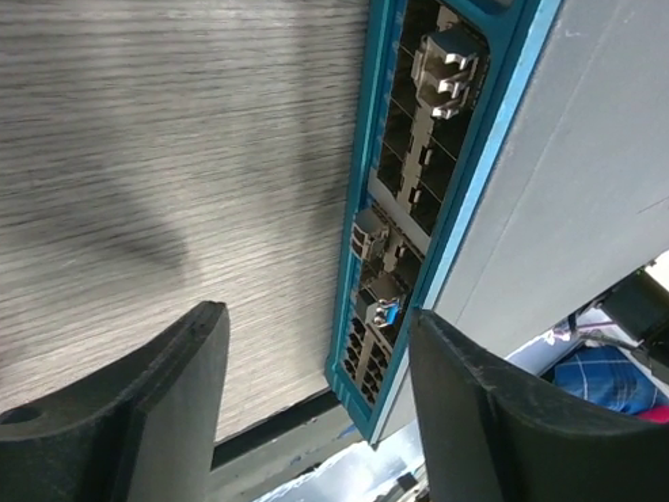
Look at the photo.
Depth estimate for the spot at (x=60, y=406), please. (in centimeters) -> ~7.5 centimeters
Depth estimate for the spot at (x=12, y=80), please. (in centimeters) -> ~8.5 centimeters
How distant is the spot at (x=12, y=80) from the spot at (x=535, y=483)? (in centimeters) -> ~9.6 centimeters
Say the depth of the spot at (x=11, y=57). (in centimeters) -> ~8.2 centimeters
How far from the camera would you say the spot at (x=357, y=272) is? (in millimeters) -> ~193 millimeters
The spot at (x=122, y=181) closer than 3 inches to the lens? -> no
